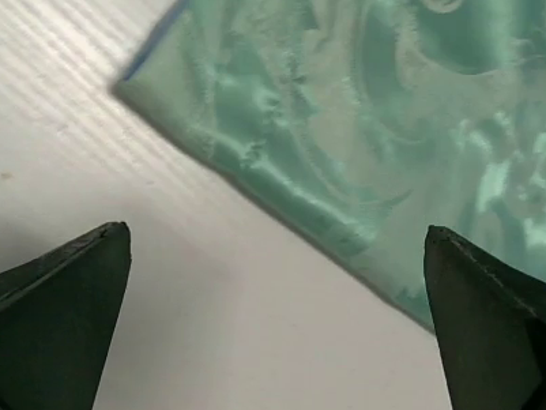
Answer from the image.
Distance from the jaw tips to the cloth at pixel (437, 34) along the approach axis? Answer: about 16.3cm
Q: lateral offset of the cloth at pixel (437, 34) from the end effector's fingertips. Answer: 8.3cm to the right
